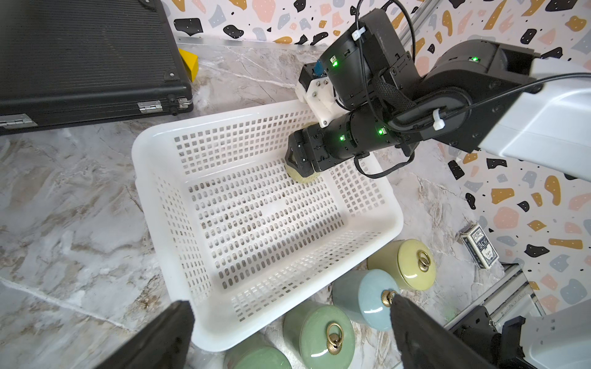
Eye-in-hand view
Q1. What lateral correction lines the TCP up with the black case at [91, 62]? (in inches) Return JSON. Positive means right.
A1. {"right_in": -11.8}

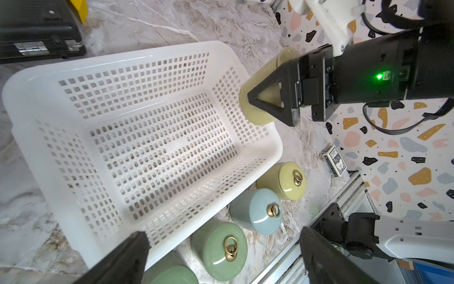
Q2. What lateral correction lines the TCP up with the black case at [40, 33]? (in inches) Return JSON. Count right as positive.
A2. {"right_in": -11.0}

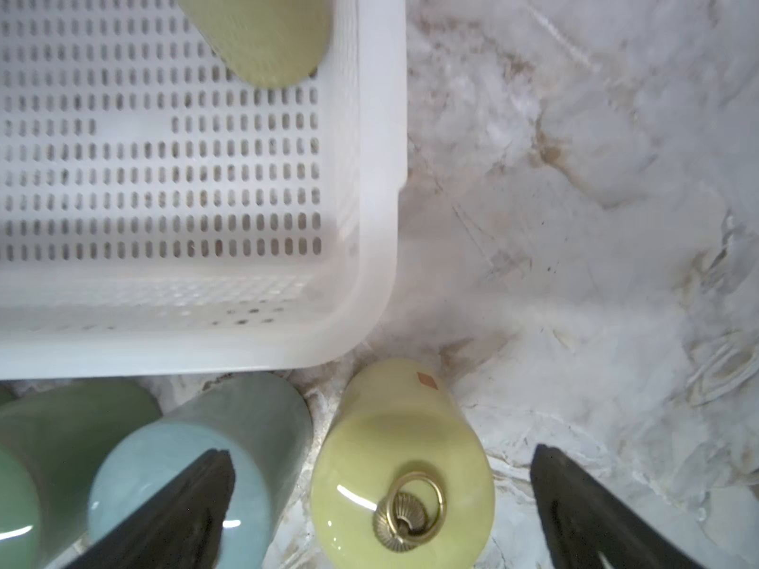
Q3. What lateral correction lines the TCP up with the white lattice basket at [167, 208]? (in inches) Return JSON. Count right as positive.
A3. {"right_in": -5.9}

